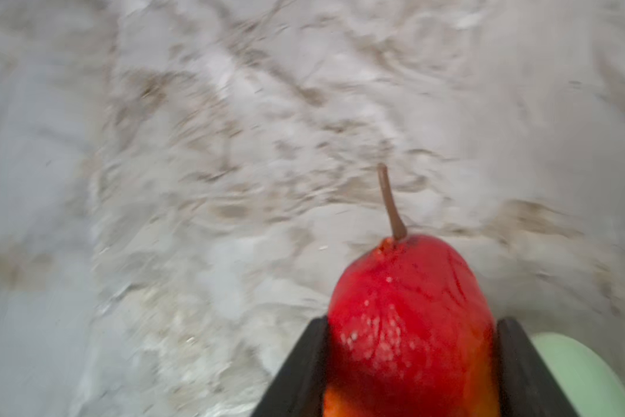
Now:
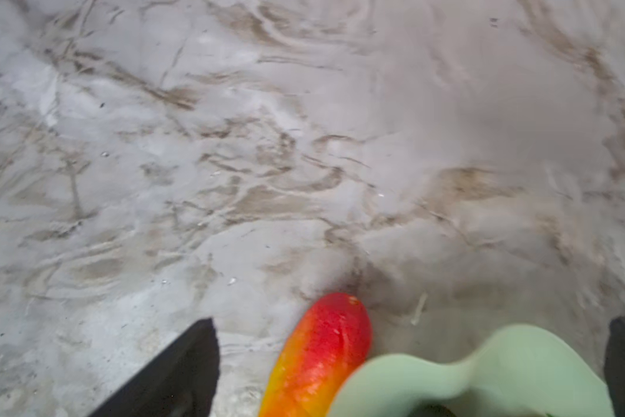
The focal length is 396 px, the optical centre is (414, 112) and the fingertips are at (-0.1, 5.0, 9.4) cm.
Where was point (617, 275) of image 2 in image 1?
out of view
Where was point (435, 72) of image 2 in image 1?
[517, 116]
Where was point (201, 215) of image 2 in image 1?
[310, 189]
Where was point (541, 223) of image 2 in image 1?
[596, 269]
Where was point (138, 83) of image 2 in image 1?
[286, 79]
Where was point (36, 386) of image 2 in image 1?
[167, 288]
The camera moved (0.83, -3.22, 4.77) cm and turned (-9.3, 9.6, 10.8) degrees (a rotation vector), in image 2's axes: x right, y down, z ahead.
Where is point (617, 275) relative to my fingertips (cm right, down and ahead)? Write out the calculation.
Match in image 1: out of view, so can't triangulate
Estimated depth ≈ 25.3 cm
Right of the camera ≈ 13.0 cm
Down from the camera ≈ 9.8 cm
From the fingertips = (right, down, depth) - fingertips = (13.0, 9.8, 25.3) - (-0.1, 5.0, 9.4) = (13.1, 4.8, 15.9) cm
Between the fingers? no
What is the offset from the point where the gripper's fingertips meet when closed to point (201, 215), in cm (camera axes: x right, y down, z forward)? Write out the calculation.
Match in image 1: (310, 189)
Lens distortion: small
Without the rotation = (310, 189) rotated by (9.3, -9.6, -10.8) degrees = (250, 152)
Disparity in y = 152 - 215 = -63 px
Pixels from centre = 152 - 112 = 40 px
Depth = (focal length · move down - pixels from centre · move ahead) / disparity = (396 · (-3.22) - 40 · 4.77) / (-63) = (-1275.12 - 190.8) / (-63) = -1465.92 / (-63) = 23.3 cm
Right of the camera ≈ -12.6 cm
Down from the camera ≈ 5.6 cm
From the fingertips = (right, down, depth) - fingertips = (-12.6, 5.6, 23.3) - (-0.1, 5.0, 9.4) = (-12.5, 0.6, 13.9) cm
Between the fingers? no
